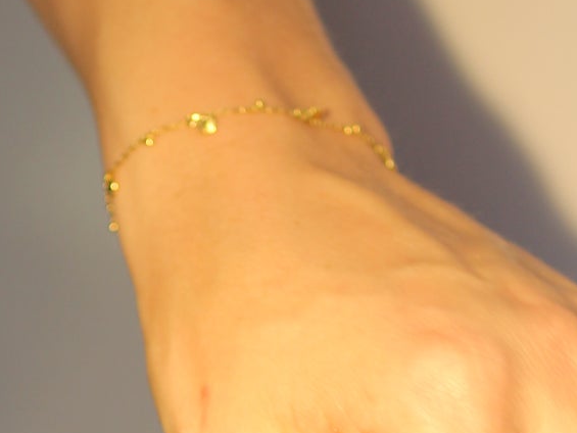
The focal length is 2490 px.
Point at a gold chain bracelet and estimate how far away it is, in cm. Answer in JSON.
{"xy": [222, 115], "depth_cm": 59.3}
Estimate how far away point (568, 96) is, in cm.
80.4
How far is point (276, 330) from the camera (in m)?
0.54
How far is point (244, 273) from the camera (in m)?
0.56
